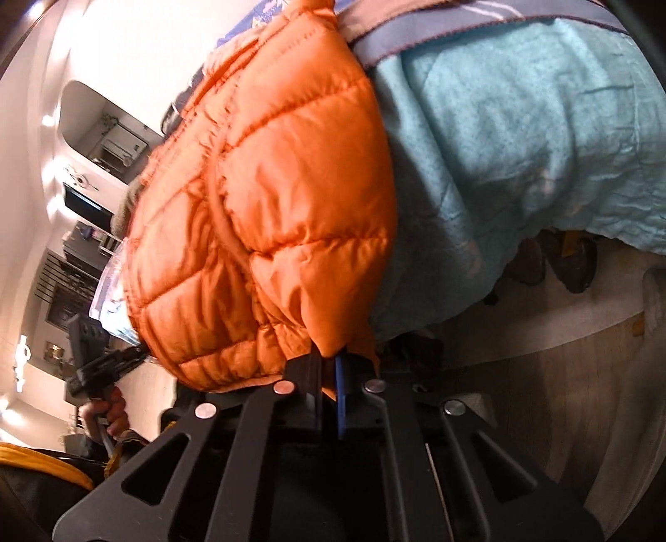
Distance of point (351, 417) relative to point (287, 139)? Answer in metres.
0.101 metres

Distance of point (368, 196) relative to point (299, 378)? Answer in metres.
0.073 metres

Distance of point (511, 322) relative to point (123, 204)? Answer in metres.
1.155 metres

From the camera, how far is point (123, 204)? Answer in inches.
23.8 inches

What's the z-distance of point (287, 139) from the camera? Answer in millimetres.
88 millimetres

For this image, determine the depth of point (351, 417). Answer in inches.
2.8 inches

